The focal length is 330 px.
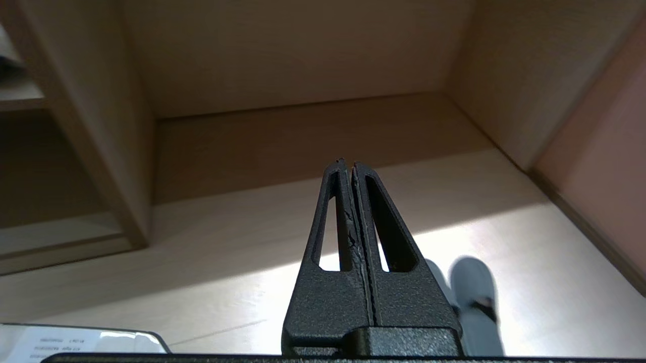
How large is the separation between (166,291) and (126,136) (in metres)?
0.365

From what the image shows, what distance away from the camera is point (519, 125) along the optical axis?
107.4 centimetres

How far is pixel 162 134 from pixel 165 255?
48.8 centimetres

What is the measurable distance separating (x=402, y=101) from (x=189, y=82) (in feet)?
2.660

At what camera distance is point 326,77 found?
1.209m

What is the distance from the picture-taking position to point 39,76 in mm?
465

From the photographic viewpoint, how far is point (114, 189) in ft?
2.134

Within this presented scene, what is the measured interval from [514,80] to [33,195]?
55.85 inches

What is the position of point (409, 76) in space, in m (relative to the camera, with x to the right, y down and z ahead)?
(0.346, -0.424, 1.308)

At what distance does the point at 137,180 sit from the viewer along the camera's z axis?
2.508 feet

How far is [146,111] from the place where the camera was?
3.138 feet

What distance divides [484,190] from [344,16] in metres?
0.720

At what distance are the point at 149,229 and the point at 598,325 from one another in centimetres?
110.6

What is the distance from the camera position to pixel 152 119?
39.76 inches

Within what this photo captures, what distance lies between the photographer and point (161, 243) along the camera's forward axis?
80.4 centimetres

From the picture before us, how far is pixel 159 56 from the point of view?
3.283ft

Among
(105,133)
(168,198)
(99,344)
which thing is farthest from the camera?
(168,198)

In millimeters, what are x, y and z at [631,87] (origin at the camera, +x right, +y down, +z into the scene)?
(741, -223, 767)

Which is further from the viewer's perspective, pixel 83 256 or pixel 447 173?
pixel 447 173

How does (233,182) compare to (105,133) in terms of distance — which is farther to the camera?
(233,182)

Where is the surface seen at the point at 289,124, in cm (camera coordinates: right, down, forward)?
(-12.2, -20.6, 117.7)

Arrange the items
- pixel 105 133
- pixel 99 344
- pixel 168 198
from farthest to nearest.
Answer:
pixel 168 198
pixel 105 133
pixel 99 344
